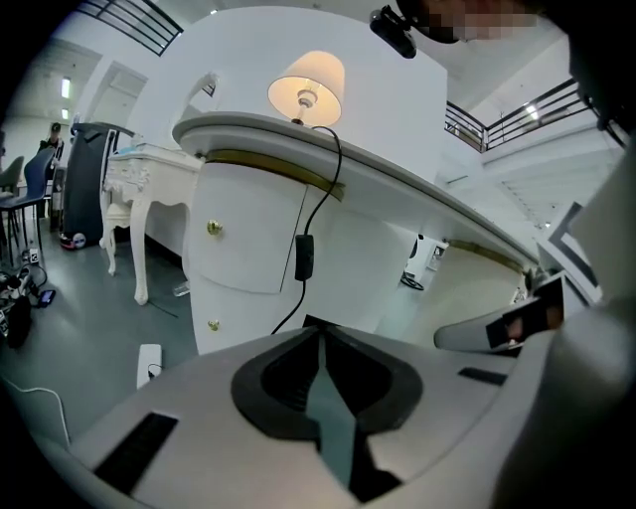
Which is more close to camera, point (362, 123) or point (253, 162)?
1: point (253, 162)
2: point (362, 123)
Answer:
1
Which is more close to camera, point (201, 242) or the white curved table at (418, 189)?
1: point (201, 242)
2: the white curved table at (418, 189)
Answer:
2
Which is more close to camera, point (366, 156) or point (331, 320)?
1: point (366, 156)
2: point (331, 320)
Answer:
1
